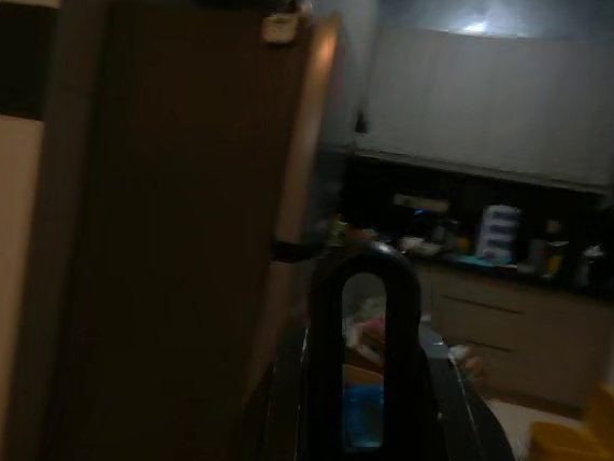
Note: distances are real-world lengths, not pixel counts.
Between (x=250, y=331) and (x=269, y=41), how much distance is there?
0.608 metres

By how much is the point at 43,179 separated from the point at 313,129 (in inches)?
22.48

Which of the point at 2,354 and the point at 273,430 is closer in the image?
the point at 273,430

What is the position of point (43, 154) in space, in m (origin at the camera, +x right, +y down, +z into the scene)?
(-0.543, -0.156, 0.909)

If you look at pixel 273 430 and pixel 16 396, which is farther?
pixel 16 396

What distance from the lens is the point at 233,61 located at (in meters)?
0.941

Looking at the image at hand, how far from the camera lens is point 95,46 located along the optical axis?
0.991 m

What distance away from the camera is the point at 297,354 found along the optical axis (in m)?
0.086

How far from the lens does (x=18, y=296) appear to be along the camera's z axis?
2.972ft

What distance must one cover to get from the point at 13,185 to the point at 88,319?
0.325m

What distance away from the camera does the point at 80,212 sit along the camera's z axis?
3.323 ft

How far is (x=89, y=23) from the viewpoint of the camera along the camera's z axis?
968 mm

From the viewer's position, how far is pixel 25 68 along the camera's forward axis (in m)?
0.907

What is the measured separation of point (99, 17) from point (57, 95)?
21.3 cm

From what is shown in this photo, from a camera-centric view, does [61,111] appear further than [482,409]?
Yes

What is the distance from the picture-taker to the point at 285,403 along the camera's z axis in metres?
0.074

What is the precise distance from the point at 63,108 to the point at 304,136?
1.698 feet

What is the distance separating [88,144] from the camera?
1.012 m

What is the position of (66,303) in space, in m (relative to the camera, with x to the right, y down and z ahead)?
(-0.556, 0.167, 1.011)

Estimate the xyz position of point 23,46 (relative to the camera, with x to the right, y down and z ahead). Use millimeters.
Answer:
(-581, -375, 908)

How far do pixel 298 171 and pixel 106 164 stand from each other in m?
0.447
